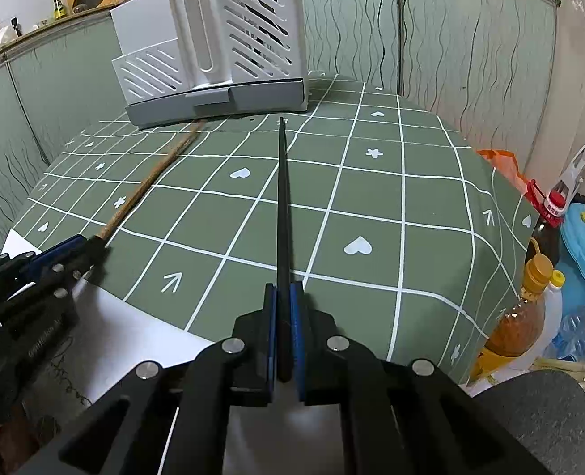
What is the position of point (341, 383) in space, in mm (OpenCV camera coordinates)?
(14, 41, 69)

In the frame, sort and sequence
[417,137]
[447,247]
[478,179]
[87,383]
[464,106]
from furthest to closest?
1. [464,106]
2. [417,137]
3. [478,179]
4. [447,247]
5. [87,383]

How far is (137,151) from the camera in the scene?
26.2 centimetres

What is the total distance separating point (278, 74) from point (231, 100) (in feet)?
0.20

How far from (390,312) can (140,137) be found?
33.3cm

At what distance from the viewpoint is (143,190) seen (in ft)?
0.67

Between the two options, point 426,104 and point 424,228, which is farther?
point 426,104

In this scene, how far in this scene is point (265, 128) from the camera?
261 mm

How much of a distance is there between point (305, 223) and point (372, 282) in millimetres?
56

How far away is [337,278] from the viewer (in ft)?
0.45

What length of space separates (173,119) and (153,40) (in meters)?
0.11

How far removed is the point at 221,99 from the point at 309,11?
0.48m

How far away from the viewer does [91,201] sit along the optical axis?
20.9 cm

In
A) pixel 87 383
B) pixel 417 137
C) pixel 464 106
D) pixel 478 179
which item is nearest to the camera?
pixel 87 383

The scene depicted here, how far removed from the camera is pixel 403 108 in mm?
286

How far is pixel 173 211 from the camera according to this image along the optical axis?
0.605 ft

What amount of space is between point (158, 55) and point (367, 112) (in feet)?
0.83

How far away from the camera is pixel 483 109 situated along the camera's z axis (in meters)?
0.52

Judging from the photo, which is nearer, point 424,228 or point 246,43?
point 424,228

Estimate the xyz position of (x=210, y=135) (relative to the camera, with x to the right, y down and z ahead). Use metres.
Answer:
(-0.085, -0.106, 0.264)

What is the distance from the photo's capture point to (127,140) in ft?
0.96

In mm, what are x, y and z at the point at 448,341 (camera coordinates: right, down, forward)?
(88, 59, 129)

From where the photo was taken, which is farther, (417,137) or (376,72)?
(376,72)
